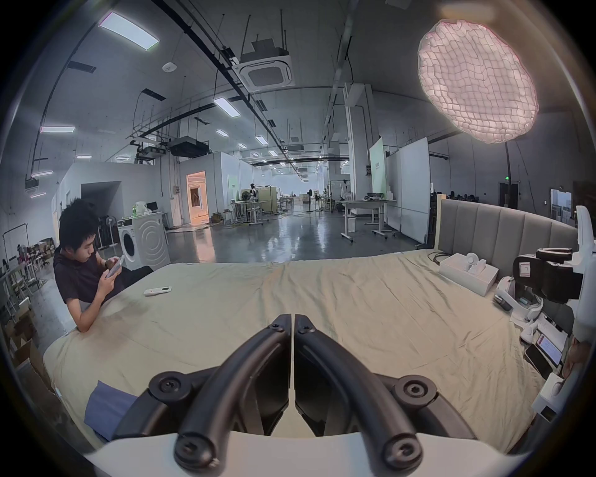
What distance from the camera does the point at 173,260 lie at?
268.3 cm

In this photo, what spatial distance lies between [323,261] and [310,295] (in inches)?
14.76

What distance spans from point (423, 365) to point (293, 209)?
6.890m

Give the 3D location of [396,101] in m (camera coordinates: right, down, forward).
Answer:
(3.921, -5.520, 4.890)

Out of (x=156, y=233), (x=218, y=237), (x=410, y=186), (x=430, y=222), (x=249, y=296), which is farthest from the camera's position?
(x=218, y=237)

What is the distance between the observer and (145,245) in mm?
1873

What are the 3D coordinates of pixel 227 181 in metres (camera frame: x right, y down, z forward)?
(-2.970, -2.410, 6.754)

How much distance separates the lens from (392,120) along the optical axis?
5.233 metres

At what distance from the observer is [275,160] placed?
713.2cm

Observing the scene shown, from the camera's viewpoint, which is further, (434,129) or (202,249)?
(434,129)

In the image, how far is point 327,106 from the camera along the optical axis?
567.9 centimetres

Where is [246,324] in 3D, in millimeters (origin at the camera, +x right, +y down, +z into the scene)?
(-165, 271, 506)

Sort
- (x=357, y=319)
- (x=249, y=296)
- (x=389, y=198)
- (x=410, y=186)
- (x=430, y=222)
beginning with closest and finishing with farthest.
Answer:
(x=357, y=319) < (x=249, y=296) < (x=430, y=222) < (x=410, y=186) < (x=389, y=198)

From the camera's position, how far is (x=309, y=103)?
558.6 centimetres

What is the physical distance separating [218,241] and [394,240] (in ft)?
12.656

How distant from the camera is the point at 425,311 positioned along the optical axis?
470mm

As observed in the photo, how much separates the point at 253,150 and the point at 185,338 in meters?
8.196

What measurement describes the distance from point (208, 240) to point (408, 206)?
4695 millimetres

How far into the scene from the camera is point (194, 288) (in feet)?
2.433

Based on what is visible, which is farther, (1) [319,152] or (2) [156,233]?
(1) [319,152]

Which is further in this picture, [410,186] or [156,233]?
[410,186]

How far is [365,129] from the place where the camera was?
521.0 cm

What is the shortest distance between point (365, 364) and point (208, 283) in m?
0.771
